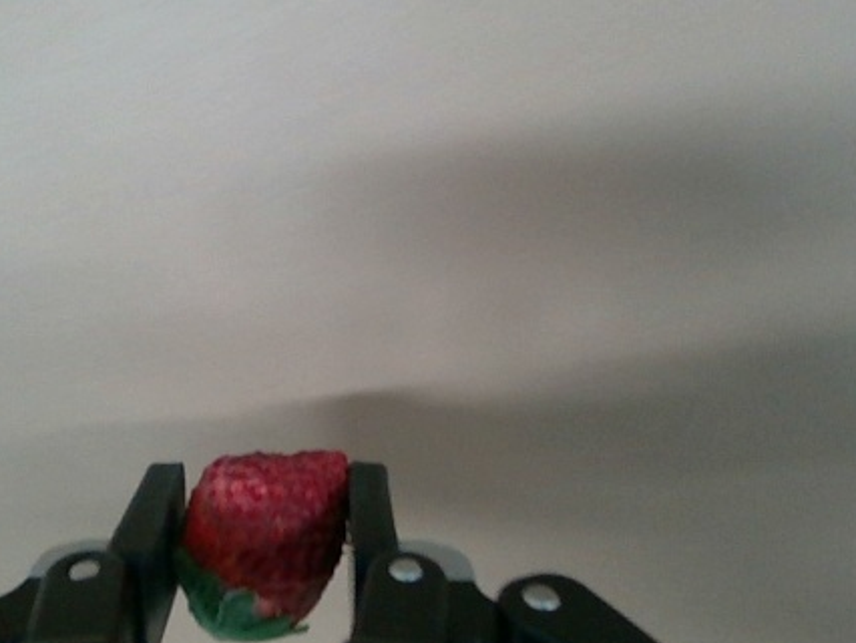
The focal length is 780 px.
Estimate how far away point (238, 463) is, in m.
0.147
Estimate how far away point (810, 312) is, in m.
0.180
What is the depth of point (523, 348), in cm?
19.3
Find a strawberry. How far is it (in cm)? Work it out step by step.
Location: (262, 537)
Edge pixels: (253, 640), (269, 452)
Apparent size = sqrt((269 - 253)^2 + (640 - 452)^2) = 189 px
True size ≈ 3.2 cm
Distance = focal length * true size / apparent size = 780 * 3.2 / 189 = 13.2 cm
